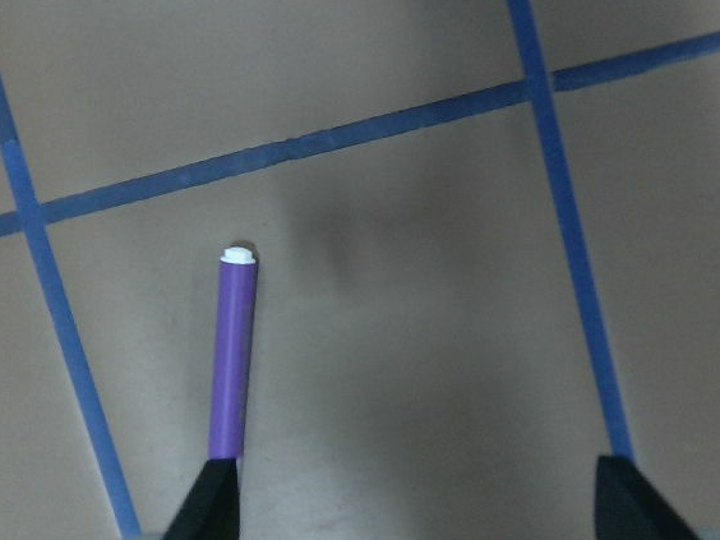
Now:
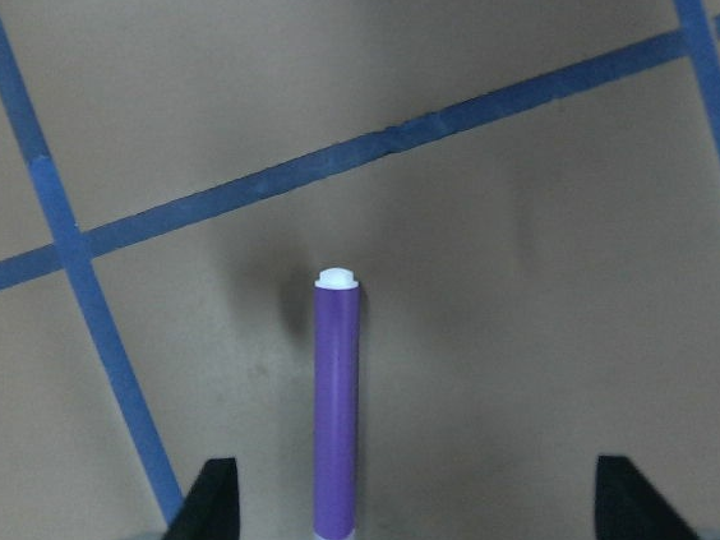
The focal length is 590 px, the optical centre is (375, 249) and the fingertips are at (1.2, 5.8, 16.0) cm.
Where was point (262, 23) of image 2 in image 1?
[195, 51]
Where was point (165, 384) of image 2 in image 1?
[98, 330]
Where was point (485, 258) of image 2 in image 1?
[361, 247]
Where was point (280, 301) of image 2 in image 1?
[194, 270]
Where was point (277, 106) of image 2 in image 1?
[202, 116]
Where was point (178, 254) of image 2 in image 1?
[114, 227]
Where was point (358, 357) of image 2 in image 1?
[253, 319]
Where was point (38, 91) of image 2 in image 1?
[13, 88]
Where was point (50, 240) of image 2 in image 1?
[13, 208]
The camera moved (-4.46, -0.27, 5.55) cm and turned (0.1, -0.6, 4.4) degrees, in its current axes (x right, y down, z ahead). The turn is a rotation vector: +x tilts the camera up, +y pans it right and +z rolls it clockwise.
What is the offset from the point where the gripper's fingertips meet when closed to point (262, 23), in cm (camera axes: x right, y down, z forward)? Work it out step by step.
In image 1: (195, 51)
Lens distortion: small
With the camera's turn undone = (195, 51) rotated by (-0.1, 0.6, -4.4) degrees = (187, 67)
Parallax in x = 187 − 262 = -75 px
Pixels from centre = 187 − 375 = -188 px
Depth = (focal length × move right − pixels from centre × move ahead) ÷ parallax = (590 × (-4.46) − (-188) × 5.55) ÷ (-75) = (-2631.4 − (-1043.4)) ÷ (-75) = -1588 ÷ (-75) = 21.2 cm
Right of the camera = (x − centre x) × depth ÷ focal length = (262 − 375) × 21.2 ÷ 590 = -4.1 cm
Down from the camera = (y − centre y) × depth ÷ focal length = (23 − 249) × 21.2 ÷ 590 = -8.1 cm
From the fingertips = (right, down, depth) − fingertips = (-4.1, -8.1, 21.2) − (1.2, 5.8, 16.0) = (-5.3, -13.9, 5.2) cm
If I closed now, would that point be between the fingertips? no
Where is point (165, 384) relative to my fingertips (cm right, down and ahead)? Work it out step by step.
In image 1: (98, 330)
Lens distortion: small
With the camera's turn undone = (98, 330) rotated by (-0.1, 0.6, -4.4) degrees = (112, 351)
Parallax in x = 112 − 165 = -53 px
Pixels from centre = 112 − 375 = -263 px
Depth = (focal length × move right − pixels from centre × move ahead) ÷ parallax = (590 × (-4.46) − (-263) × 5.55) ÷ (-53) = (-2631.4 − (-1459.65)) ÷ (-53) = -1171.75 ÷ (-53) = 22.1 cm
Right of the camera = (x − centre x) × depth ÷ focal length = (165 − 375) × 22.1 ÷ 590 = -7.9 cm
Down from the camera = (y − centre y) × depth ÷ focal length = (384 − 249) × 22.1 ÷ 590 = 5.1 cm
From the fingertips = (right, down, depth) − fingertips = (-7.9, 5.1, 22.1) − (1.2, 5.8, 16.0) = (-9.1, -0.7, 6.1) cm
If I closed now, would that point be between the fingertips? no
